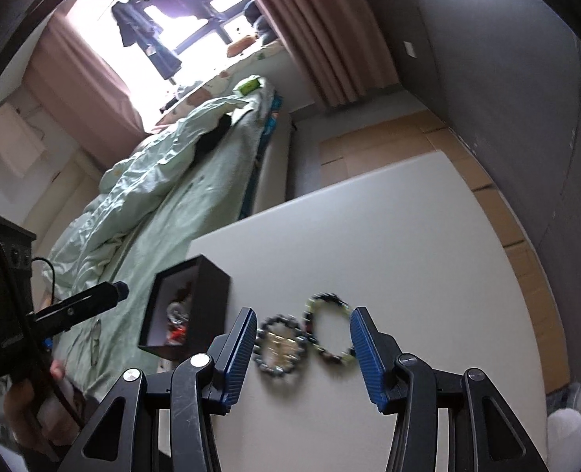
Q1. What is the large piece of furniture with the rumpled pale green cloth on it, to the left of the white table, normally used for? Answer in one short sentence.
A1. It looks like a bed, which is normally used for sleeping or resting.

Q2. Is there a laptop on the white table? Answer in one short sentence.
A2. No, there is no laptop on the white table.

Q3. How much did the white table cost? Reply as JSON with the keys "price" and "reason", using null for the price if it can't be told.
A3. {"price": null, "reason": "The photo doesn't show what the table cost."}

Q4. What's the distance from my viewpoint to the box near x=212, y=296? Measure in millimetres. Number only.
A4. 264

